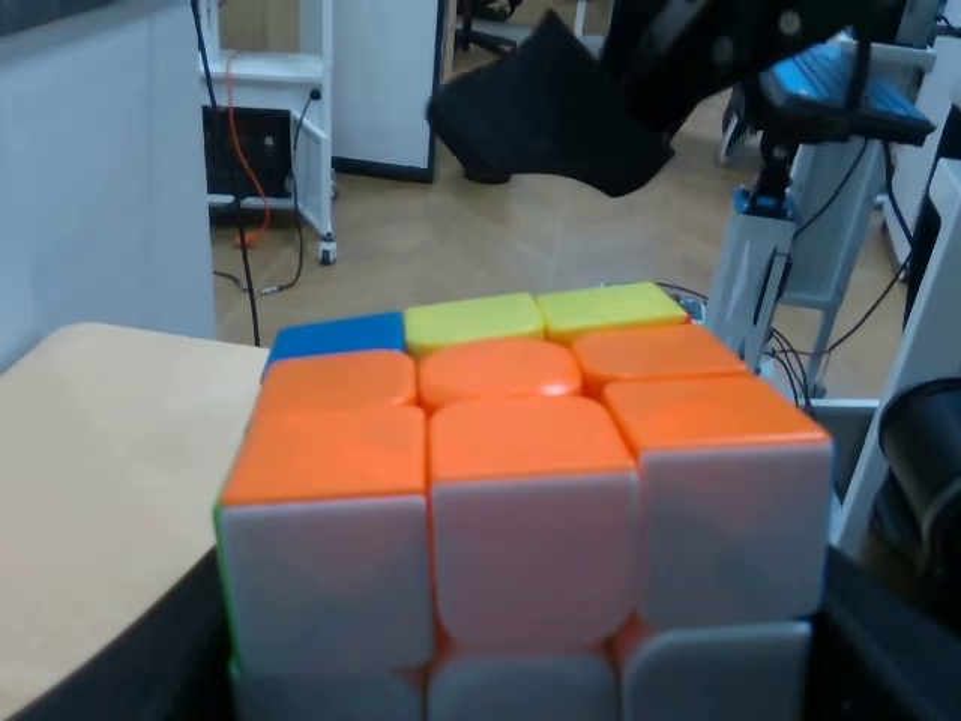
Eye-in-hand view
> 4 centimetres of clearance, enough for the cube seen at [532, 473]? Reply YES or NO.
YES
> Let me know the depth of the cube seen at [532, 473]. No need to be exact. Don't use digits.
eight centimetres
